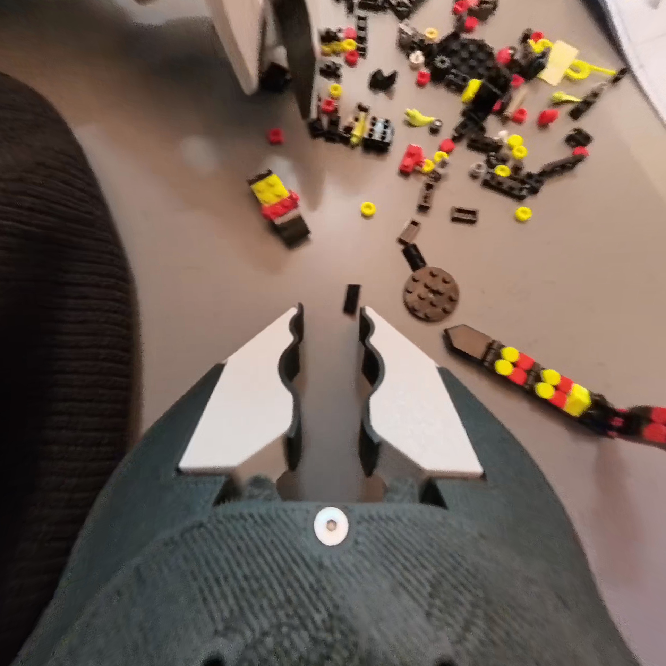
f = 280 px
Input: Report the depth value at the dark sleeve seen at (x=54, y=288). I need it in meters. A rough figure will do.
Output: The dark sleeve seen at (x=54, y=288) is at a depth of 0.13 meters.
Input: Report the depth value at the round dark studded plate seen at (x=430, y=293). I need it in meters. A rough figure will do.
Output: The round dark studded plate seen at (x=430, y=293) is at a depth of 0.16 meters.
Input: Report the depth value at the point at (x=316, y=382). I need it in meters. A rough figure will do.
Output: The point at (x=316, y=382) is at a depth of 0.16 meters.
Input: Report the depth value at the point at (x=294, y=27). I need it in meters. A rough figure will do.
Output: The point at (x=294, y=27) is at a depth of 0.13 meters.
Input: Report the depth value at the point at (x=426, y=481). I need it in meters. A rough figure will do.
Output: The point at (x=426, y=481) is at a depth of 0.06 meters.
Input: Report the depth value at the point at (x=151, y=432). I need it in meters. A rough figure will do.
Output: The point at (x=151, y=432) is at a depth of 0.07 meters.
